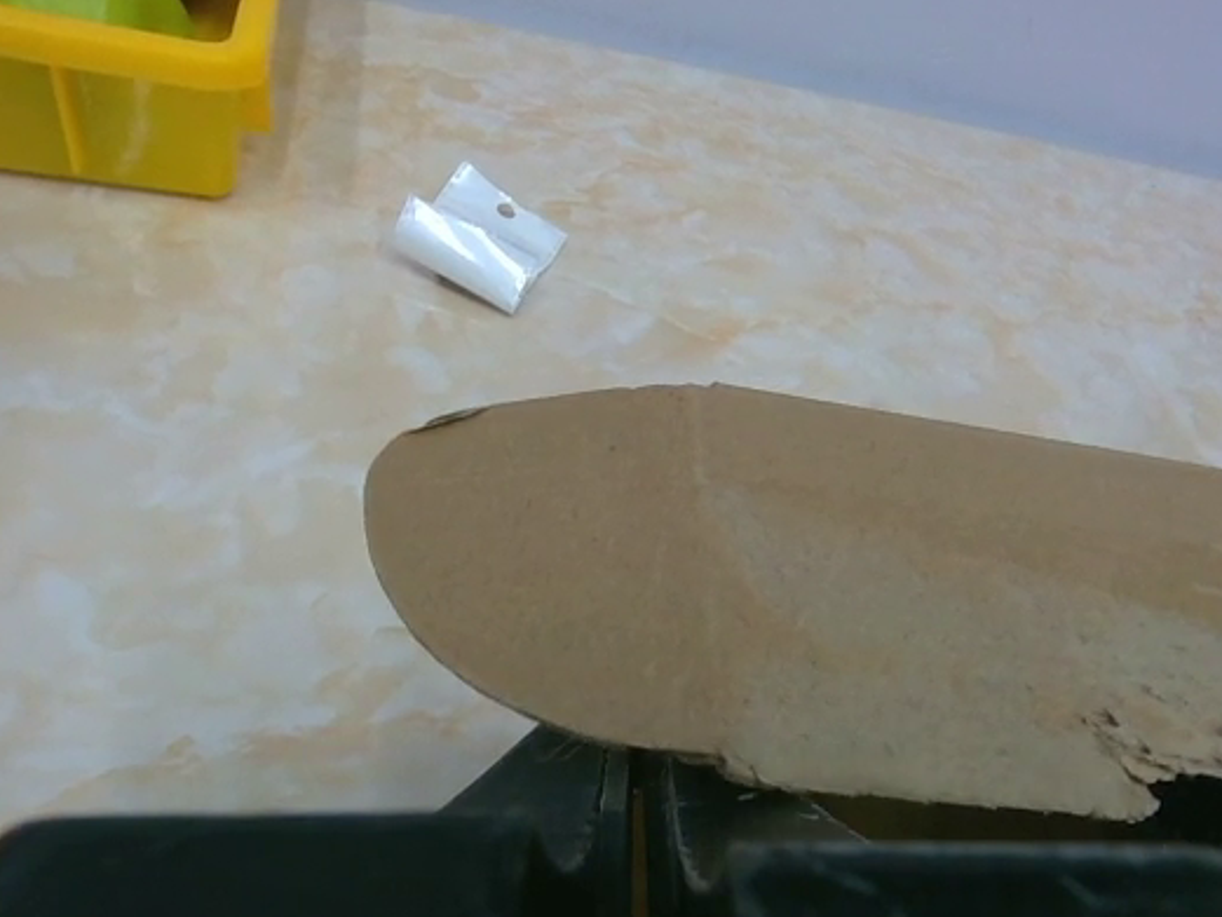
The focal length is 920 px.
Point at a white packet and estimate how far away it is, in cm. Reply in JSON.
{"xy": [472, 235], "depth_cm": 33.9}
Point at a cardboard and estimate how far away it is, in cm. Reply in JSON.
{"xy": [812, 596], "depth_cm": 9.4}
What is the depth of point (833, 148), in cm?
51.0
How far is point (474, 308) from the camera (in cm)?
34.5
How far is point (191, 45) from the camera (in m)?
0.296
